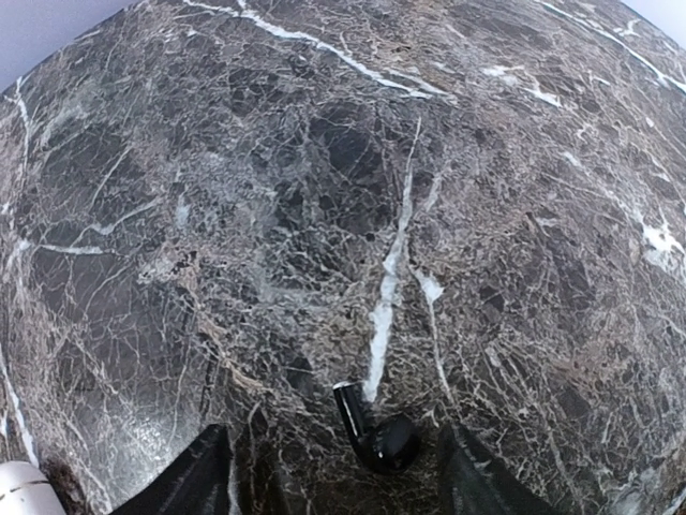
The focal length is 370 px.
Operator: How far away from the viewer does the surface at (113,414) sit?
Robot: ~4.2 inches
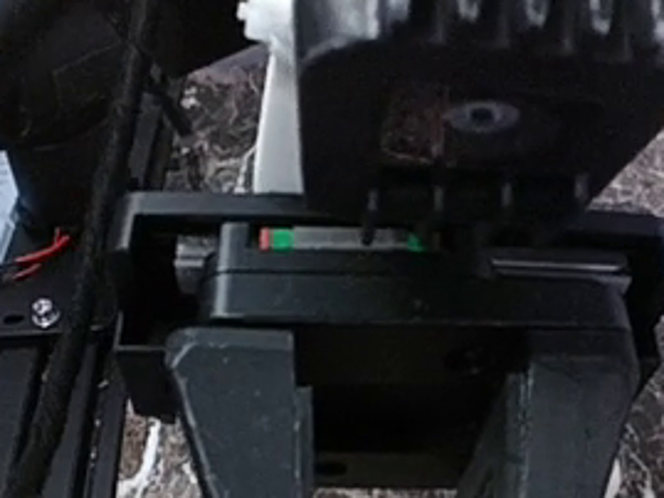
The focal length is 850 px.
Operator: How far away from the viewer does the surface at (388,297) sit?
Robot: ~5.2 inches
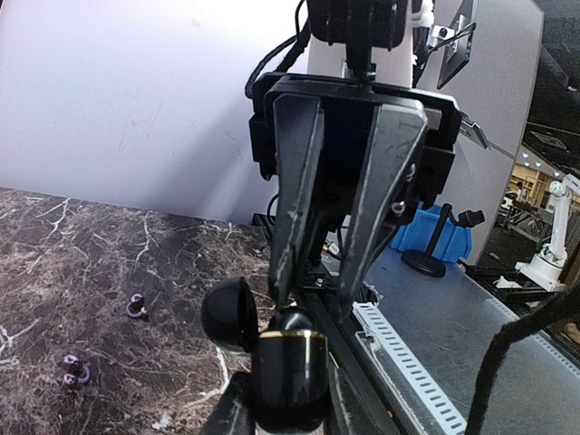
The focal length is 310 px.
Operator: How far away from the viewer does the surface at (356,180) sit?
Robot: ~6.0 inches
